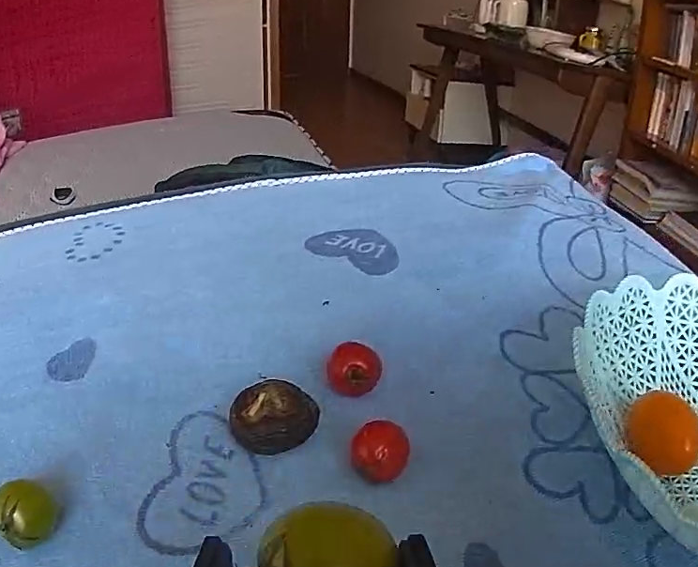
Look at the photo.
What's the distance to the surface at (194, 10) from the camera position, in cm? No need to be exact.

293 cm

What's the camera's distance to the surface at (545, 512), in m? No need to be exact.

0.23 m

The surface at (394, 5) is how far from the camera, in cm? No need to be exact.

417 cm

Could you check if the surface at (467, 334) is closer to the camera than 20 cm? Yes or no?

no

